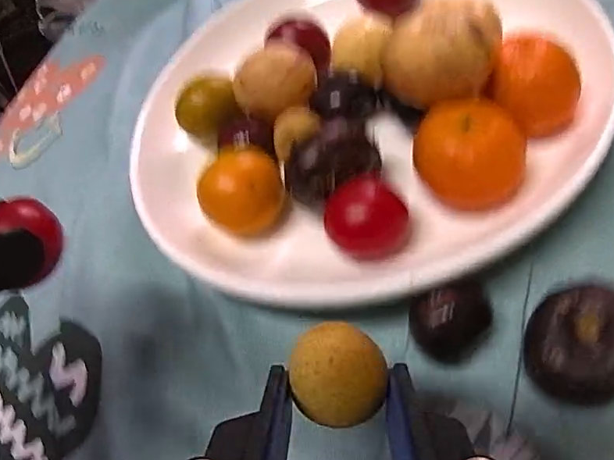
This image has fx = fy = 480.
Prompt: How wide is the speckled yellow fruit at (337, 370) from the gripper's point of view (mm)? Answer in JSON.
Response: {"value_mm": 23}

Prompt: i need the depth for the dark purple fruit at (588, 342)
(in mm) Answer in JSON.
Response: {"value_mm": 139}

Prompt: Of the speckled yellow fruit at (337, 370) and the plate at (293, 268), which has the smaller depth? Answer in JSON.
Response: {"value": "speckled yellow fruit"}

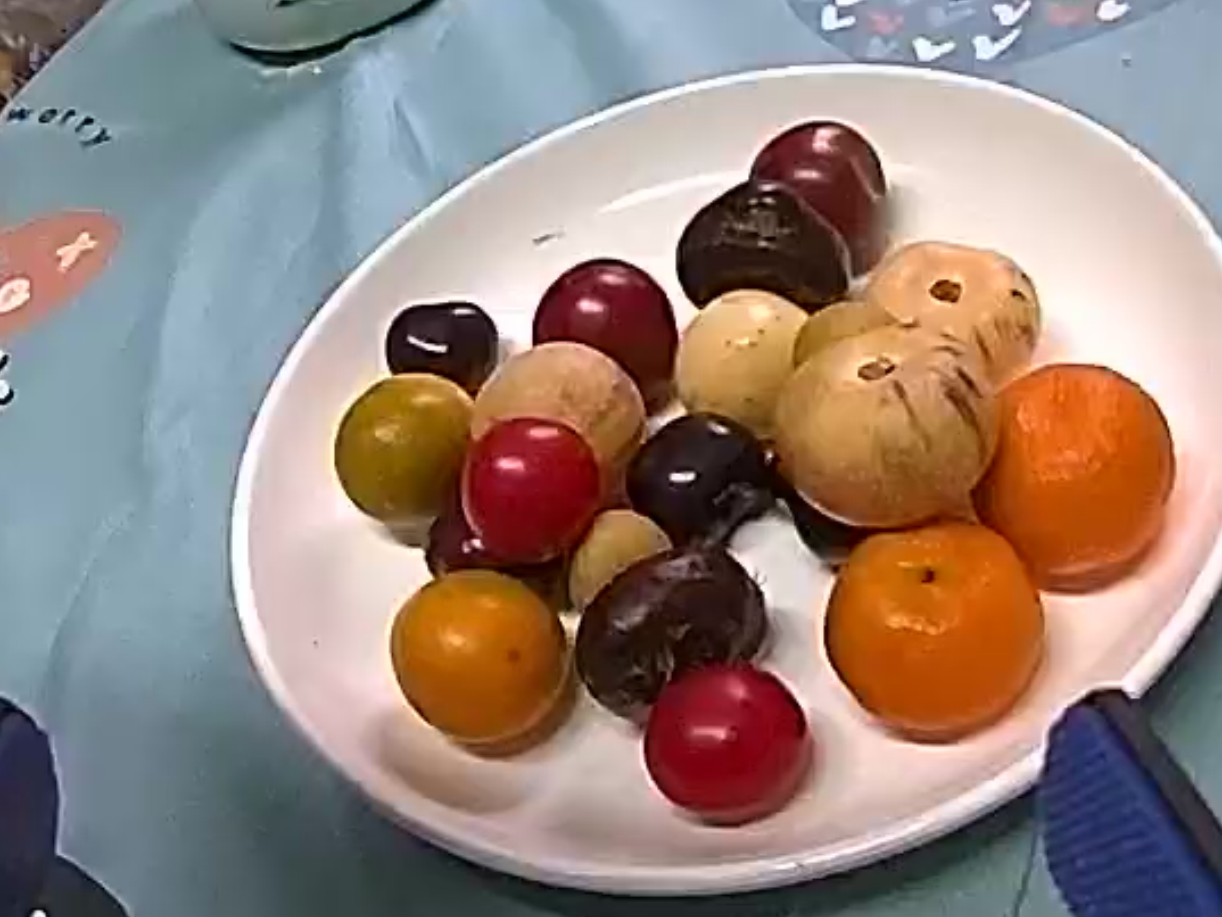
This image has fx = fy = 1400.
Prompt: How wide is the red fruit at (531, 478) from the gripper's point of view (mm)? Answer in JSON.
Response: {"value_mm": 32}

Prompt: i need the depth for the speckled yellow fruit at (975, 283)
(in mm) Answer in JSON.
Response: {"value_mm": 326}

